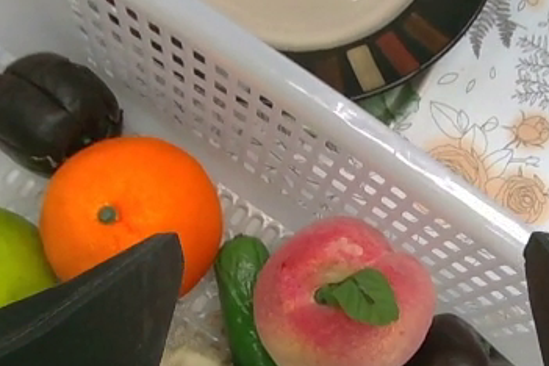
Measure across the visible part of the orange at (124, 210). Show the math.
Actual size ≈ 7.1 cm
Opposite edges: (43, 200), (220, 223)
Size in pixels = √((220 - 43)² + (223 - 200)²) = 178 px
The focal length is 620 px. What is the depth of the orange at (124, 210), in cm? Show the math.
Distance from the camera = focal length · actual size / size in pixels = 620 · 7.1 / 178 = 24.7 cm
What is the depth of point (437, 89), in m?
0.341
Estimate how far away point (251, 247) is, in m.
0.286
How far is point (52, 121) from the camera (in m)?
0.263
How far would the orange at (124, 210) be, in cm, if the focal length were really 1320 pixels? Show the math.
Distance from the camera = focal length · actual size / size in pixels = 1320 · 7.1 / 178 = 52.7 cm
